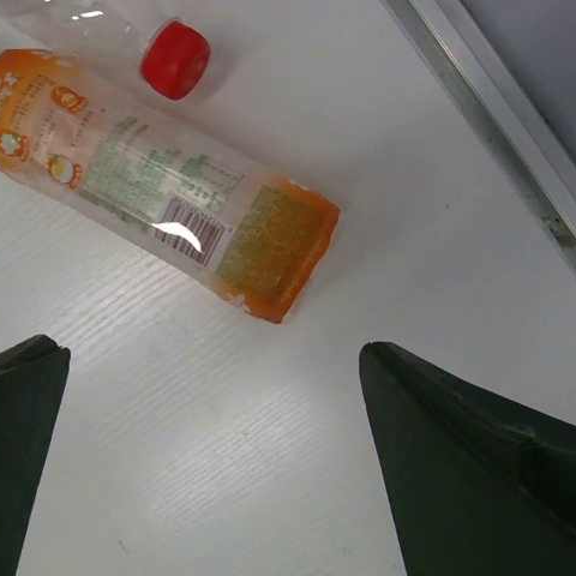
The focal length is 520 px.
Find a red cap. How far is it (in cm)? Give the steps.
Position in the image: (177, 58)
Edges: (156, 90), (195, 31)
Apparent span = sqrt((195 - 156)**2 + (90 - 31)**2) = 71 px
Actual span ~ 3.2 cm
Depth = focal length * actual span / apparent span = 520 * 3.2 / 71 = 23.4 cm
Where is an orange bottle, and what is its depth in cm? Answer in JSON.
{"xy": [148, 180], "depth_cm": 22.6}
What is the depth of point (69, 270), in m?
0.30
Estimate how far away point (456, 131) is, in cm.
26.4
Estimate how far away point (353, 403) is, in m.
0.29
